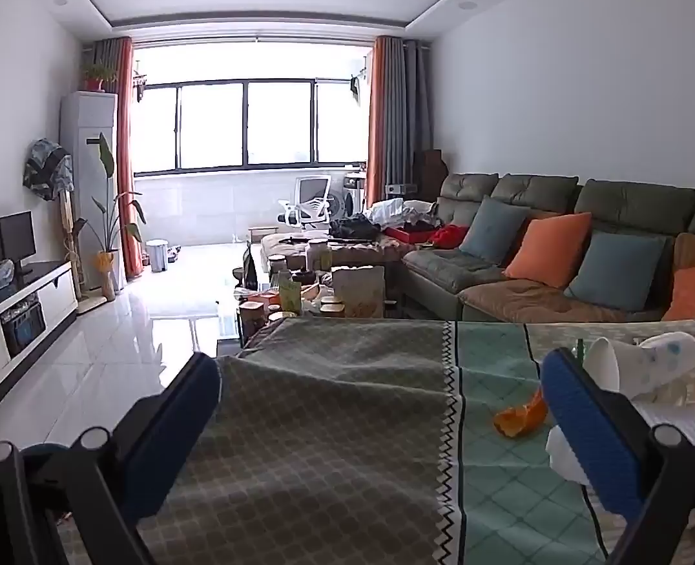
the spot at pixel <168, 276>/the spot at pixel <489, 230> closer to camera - the spot at pixel <489, 230>
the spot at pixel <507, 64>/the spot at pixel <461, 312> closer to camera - the spot at pixel <461, 312>
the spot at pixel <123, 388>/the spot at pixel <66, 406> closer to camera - the spot at pixel <66, 406>
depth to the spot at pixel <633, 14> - 1.34 m
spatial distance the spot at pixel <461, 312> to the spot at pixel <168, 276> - 2.76 m
